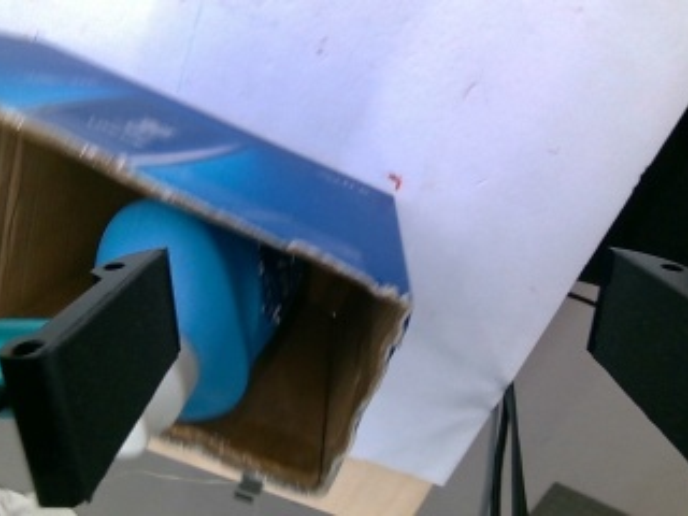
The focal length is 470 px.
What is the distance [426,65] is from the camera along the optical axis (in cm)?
28.6

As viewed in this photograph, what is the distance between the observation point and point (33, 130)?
14.2 cm

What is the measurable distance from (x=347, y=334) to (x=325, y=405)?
4.0 cm

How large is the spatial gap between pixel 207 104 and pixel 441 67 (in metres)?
0.149

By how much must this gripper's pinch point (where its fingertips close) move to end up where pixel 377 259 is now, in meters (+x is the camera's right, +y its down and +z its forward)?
(0.003, -0.007, 0.063)

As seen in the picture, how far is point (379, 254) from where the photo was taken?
18.3cm

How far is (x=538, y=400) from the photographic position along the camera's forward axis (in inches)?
46.56

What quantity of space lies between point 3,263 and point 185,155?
0.082 m

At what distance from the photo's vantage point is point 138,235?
0.158 metres

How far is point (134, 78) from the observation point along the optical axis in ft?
0.970

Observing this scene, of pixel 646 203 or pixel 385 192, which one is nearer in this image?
pixel 385 192

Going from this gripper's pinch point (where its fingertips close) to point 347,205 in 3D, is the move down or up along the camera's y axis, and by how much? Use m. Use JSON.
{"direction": "up", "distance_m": 0.034}

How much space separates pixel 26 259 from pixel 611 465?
4.789 feet

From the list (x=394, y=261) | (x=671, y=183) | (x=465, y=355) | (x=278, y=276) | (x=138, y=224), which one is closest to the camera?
(x=138, y=224)

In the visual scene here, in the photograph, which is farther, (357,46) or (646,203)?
(646,203)

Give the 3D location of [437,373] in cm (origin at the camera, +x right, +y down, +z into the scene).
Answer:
(7.1, 8.8, 35.6)

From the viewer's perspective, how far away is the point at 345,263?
0.504ft

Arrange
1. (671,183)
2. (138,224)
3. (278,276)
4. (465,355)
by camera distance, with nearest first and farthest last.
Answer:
(138,224) < (278,276) < (465,355) < (671,183)

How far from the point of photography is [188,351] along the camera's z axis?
14.9 centimetres

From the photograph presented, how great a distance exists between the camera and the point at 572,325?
1.105 meters

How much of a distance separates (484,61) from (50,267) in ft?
0.870

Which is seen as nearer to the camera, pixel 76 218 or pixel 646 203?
pixel 76 218

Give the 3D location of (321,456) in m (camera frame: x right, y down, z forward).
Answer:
(-0.010, 0.087, 0.203)

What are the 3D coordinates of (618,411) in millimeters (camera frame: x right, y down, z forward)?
(699, 392, 1185)

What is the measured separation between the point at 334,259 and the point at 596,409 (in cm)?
127.9

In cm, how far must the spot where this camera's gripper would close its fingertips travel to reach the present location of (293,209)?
8.2

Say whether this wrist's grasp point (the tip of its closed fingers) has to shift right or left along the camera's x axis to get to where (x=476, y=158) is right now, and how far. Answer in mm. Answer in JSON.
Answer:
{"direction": "right", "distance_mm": 76}
